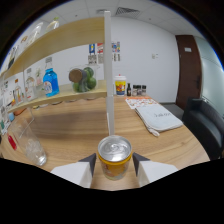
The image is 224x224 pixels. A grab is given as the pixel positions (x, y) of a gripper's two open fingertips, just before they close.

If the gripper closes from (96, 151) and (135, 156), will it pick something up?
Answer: Yes

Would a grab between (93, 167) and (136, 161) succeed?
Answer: Yes

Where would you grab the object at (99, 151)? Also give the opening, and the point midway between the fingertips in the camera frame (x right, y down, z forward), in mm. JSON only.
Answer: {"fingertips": [[93, 157], [135, 156]], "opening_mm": 75, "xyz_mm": [5, 78, 138]}

